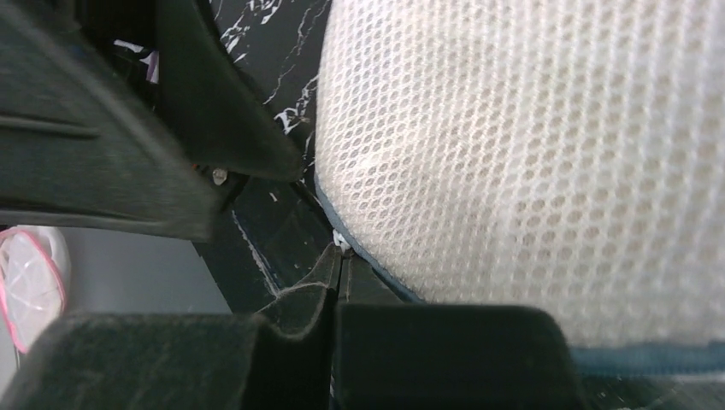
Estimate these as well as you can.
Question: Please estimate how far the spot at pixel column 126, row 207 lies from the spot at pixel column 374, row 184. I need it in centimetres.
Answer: 7.7 centimeters

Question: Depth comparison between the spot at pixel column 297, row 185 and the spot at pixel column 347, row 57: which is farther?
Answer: the spot at pixel column 297, row 185

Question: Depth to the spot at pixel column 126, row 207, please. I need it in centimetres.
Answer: 9.3 centimeters

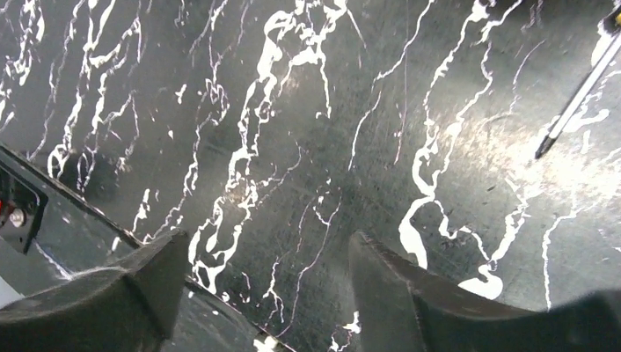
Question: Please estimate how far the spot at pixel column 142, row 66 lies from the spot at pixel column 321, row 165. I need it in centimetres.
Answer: 19.7 centimeters

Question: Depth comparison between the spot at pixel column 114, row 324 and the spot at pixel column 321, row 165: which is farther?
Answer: the spot at pixel column 321, row 165

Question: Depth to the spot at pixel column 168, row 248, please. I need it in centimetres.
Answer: 11.8 centimeters

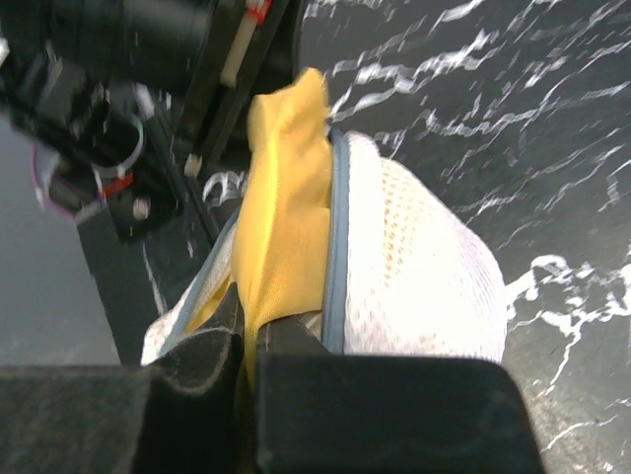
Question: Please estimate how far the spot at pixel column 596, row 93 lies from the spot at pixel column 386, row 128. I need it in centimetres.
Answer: 15.3 centimeters

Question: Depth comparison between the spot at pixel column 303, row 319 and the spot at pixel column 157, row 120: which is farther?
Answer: the spot at pixel column 157, row 120

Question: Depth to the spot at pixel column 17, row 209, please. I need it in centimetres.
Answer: 44.8 centimeters

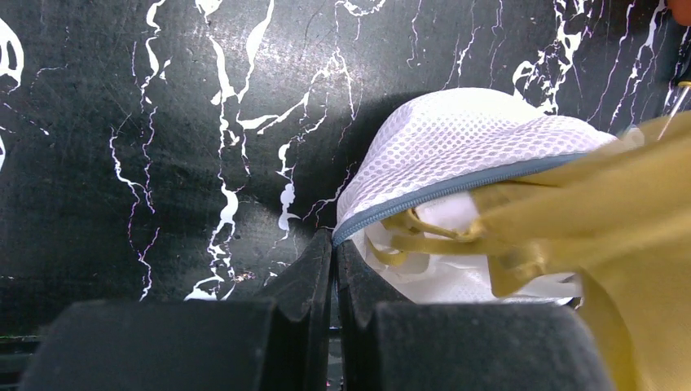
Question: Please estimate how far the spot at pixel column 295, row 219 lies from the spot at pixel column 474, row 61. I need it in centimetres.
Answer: 16.1 centimeters

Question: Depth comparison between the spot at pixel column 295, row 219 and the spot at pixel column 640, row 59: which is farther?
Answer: the spot at pixel column 640, row 59

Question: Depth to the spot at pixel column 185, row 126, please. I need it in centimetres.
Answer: 17.9 centimeters

